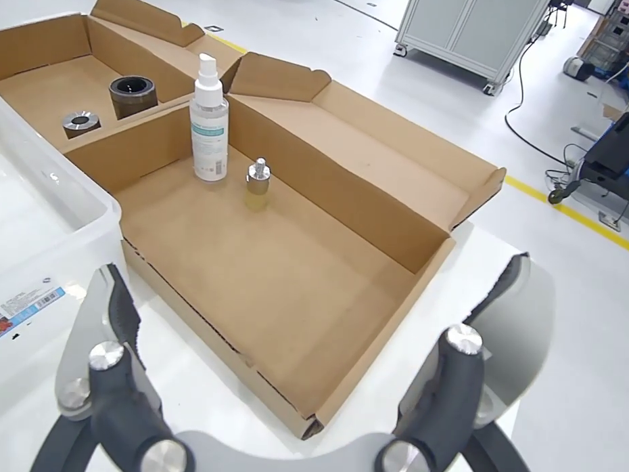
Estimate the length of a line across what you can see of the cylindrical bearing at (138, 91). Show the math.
Real size: about 5.1 cm
Edge pixels: (112, 101), (154, 86)
Size in the image = sqrt((154 - 112)^2 + (101 - 86)^2) = 45 px
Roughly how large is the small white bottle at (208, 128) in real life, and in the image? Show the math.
Real size: about 13.5 cm
Edge pixels: (208, 55), (208, 181)
Size in the image = 181 - 55 = 126 px
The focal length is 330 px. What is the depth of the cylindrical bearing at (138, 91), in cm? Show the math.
Distance from the camera = focal length * real size / size in the image = 330 * 5.1 / 45 = 37.4 cm
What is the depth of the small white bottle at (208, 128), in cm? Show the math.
Distance from the camera = focal length * real size / size in the image = 330 * 13.5 / 126 = 35.4 cm
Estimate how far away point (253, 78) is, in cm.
42.5
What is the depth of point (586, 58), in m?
3.33
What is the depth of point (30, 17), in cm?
203.3
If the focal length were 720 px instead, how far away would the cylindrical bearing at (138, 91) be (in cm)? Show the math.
Distance from the camera = focal length * real size / size in the image = 720 * 5.1 / 45 = 81.6 cm
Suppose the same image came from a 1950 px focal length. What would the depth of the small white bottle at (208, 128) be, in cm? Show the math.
Distance from the camera = focal length * real size / size in the image = 1950 * 13.5 / 126 = 208.9 cm
